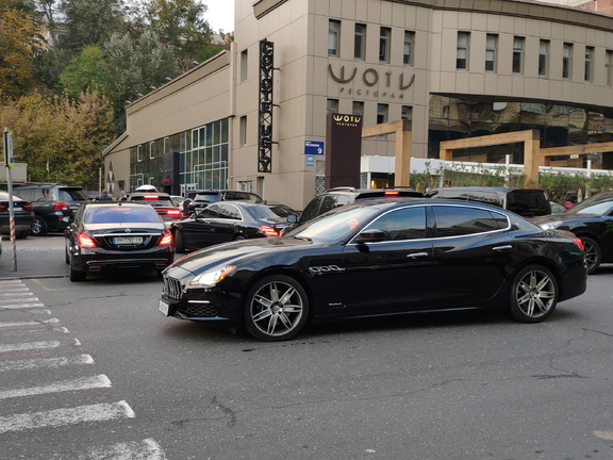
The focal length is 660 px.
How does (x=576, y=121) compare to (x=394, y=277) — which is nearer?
(x=394, y=277)

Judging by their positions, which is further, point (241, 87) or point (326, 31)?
point (241, 87)

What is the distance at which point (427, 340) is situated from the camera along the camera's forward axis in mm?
6907

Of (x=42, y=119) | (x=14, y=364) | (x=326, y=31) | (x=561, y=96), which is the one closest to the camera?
(x=14, y=364)

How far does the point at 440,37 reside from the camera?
34.9 metres

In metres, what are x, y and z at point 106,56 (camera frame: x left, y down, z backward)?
(21.31, -18.46, -69.99)

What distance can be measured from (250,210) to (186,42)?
63.9 metres

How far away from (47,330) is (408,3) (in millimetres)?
30452

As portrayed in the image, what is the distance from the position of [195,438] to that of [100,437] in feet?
1.96

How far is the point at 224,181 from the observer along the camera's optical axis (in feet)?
136

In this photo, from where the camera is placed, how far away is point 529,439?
13.8 feet

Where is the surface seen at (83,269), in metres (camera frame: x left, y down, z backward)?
(3.87, 0.69, -11.37)

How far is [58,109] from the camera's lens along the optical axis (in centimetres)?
5736

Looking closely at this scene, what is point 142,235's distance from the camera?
11.6 metres

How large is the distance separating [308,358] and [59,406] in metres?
2.28

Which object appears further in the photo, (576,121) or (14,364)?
(576,121)

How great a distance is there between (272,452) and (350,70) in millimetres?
30475

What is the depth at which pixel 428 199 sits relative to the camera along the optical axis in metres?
7.69

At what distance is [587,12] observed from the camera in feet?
123

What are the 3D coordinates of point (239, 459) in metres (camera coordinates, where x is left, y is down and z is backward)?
(0.39, 1.33, -3.82)

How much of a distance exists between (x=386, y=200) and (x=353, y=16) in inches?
1062

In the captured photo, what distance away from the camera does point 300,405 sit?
188 inches

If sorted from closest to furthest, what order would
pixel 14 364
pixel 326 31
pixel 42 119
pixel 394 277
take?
pixel 14 364
pixel 394 277
pixel 326 31
pixel 42 119
